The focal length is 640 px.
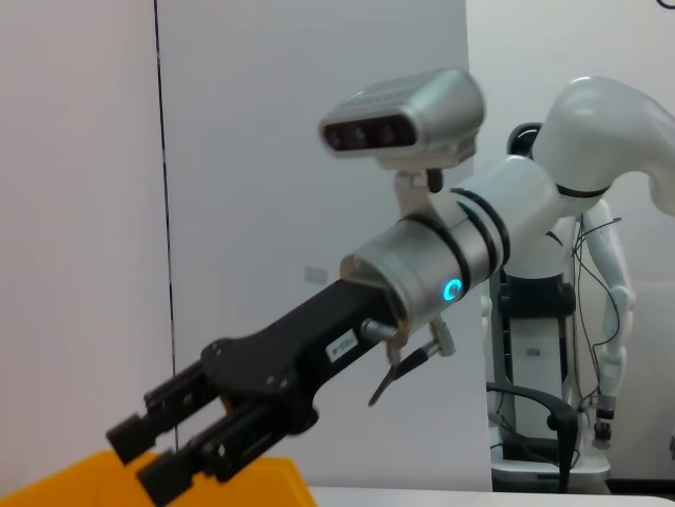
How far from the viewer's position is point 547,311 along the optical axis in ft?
7.558

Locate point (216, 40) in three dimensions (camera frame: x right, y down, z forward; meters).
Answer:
(-0.141, -0.268, 0.804)

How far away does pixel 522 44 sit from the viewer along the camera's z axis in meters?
2.422

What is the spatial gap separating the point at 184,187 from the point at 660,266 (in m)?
2.195

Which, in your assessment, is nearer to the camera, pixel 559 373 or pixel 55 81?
pixel 55 81

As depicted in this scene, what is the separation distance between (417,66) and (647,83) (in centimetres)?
194.6

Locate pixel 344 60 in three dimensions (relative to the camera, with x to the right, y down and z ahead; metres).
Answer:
(0.017, -0.237, 0.782)

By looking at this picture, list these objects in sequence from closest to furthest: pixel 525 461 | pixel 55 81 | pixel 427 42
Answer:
pixel 55 81
pixel 427 42
pixel 525 461

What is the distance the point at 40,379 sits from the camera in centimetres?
60.9

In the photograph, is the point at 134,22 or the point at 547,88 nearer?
the point at 134,22

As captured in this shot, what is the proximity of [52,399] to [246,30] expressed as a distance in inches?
18.93

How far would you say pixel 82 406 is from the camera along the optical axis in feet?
2.187

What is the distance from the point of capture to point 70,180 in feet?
2.154

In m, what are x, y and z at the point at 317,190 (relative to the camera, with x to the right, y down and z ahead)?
(-0.016, -0.081, 0.794)

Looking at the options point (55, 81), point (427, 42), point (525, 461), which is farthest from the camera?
point (525, 461)

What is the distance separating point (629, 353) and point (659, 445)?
37.9 cm

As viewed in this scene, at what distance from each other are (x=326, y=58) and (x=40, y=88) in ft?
1.076

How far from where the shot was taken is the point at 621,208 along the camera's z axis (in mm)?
2467

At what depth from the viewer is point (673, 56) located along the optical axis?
2342 mm

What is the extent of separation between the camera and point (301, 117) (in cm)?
79.3

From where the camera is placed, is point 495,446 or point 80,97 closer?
point 80,97

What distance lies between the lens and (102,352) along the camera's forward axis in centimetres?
70.0

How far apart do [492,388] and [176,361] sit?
3.471ft
